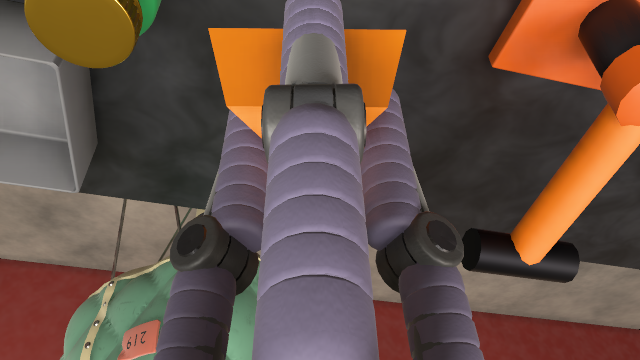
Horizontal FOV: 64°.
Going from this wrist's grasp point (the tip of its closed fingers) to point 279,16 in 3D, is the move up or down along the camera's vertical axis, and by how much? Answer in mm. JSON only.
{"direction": "up", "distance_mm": 101}

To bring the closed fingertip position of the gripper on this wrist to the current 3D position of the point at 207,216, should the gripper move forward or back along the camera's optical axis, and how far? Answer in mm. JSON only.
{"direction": "back", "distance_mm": 18}

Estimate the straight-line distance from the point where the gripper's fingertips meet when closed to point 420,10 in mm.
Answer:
275

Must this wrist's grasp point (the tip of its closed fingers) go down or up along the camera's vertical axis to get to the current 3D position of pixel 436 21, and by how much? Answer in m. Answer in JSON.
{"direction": "up", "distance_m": 0.098}

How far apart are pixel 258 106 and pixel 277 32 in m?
0.025

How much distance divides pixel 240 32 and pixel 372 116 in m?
0.041

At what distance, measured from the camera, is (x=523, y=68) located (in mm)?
397

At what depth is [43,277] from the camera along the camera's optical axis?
7.182 ft

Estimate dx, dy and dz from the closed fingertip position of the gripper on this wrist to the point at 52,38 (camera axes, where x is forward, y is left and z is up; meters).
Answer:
(0.147, 0.144, 0.057)

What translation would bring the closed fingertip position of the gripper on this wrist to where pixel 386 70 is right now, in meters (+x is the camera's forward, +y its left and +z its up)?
(-0.010, -0.017, 0.006)

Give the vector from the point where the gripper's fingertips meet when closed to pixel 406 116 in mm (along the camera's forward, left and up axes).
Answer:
(323, -78, 36)

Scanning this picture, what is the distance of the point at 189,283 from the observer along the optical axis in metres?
0.106

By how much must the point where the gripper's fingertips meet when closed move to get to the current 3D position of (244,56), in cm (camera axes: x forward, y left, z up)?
(-0.8, 1.7, 1.0)

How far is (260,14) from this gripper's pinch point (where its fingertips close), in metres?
0.268

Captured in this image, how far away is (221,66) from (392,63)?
0.134 ft

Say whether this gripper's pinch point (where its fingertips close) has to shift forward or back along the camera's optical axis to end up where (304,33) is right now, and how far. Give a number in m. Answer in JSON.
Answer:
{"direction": "back", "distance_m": 0.027}

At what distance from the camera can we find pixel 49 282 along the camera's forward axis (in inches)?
85.89

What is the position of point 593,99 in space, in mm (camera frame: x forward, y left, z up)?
(441, -236, 69)

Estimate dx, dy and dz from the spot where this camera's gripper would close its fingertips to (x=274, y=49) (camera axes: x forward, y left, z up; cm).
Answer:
(-0.7, 1.0, 1.2)

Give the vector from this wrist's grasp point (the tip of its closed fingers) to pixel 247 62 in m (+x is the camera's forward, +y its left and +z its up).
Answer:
(-0.009, 0.016, 0.008)
